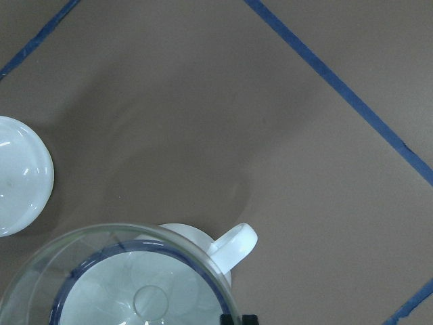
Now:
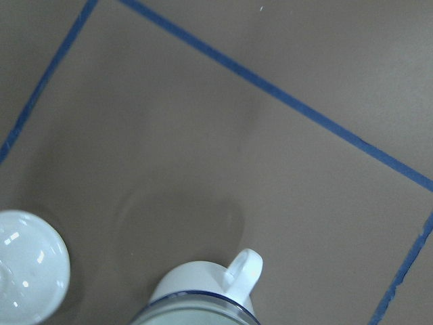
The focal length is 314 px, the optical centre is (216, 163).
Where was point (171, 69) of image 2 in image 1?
[217, 11]
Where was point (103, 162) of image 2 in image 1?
[117, 92]
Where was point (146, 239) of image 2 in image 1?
[139, 185]
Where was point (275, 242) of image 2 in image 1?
[276, 229]
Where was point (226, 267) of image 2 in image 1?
[214, 239]
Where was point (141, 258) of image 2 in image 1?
[127, 203]
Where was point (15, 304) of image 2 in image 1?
out of view
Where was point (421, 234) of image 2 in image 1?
out of view
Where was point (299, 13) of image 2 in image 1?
out of view
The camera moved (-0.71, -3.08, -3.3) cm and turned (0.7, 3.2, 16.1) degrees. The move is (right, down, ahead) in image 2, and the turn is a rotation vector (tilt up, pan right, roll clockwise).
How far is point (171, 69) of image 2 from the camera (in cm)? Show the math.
Match in image 1: (217, 11)
Lens distortion: small
Without the rotation = (217, 11) rotated by (-0.7, -3.2, -16.1) degrees = (158, 23)
Parallax in y = 23 - 69 = -46 px
Pixels from centre = 23 - 163 = -140 px
Depth = (focal length × move down - pixels from centre × move ahead) / parallax = (314 × (-3.08) - (-140) × (-3.3)) / (-46) = (-967.12 - 462) / (-46) = -1429.12 / (-46) = 31.1 cm
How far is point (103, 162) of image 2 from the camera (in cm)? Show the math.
Match in image 1: (117, 92)
Lens distortion: small
Without the rotation = (117, 92) rotated by (-0.7, -3.2, -16.1) degrees = (82, 128)
Parallax in y = 128 - 162 = -34 px
Pixels from centre = 128 - 163 = -35 px
Depth = (focal length × move down - pixels from centre × move ahead) / parallax = (314 × (-3.08) - (-35) × (-3.3)) / (-34) = (-967.12 - 115.5) / (-34) = -1082.62 / (-34) = 31.8 cm
